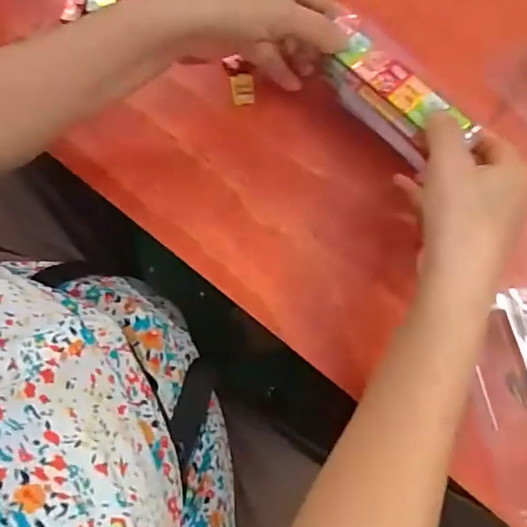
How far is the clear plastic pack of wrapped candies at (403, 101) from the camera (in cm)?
34.8
